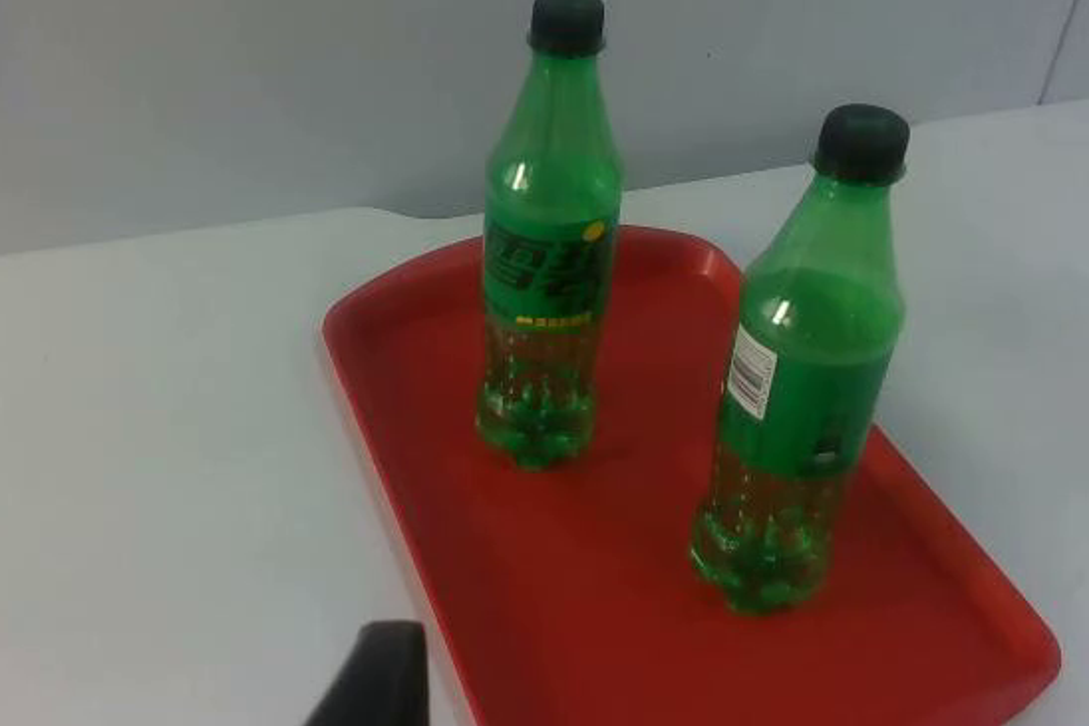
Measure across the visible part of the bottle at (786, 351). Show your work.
Physical span: about 5.5 cm
Opposite edges: (736, 336), (881, 381)
Span in pixels = sqrt((881 - 736)^2 + (381 - 336)^2) = 152 px
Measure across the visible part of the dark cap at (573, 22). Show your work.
Physical span: about 2.8 cm
Opposite edges: (531, 22), (603, 22)
Span in pixels = 603 - 531 = 72 px
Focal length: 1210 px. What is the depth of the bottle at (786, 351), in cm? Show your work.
Distance from the camera = focal length * physical span / span in pixels = 1210 * 5.5 / 152 = 43.8 cm
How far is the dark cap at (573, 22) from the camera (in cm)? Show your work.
Distance from the camera = focal length * physical span / span in pixels = 1210 * 2.8 / 72 = 47.1 cm
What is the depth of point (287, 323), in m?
0.713
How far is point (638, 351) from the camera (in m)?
0.695
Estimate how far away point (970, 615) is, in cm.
55.7
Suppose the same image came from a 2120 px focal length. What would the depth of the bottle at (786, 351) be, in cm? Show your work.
Distance from the camera = focal length * physical span / span in pixels = 2120 * 5.5 / 152 = 76.7 cm
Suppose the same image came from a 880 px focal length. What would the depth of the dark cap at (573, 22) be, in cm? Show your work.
Distance from the camera = focal length * physical span / span in pixels = 880 * 2.8 / 72 = 34.2 cm
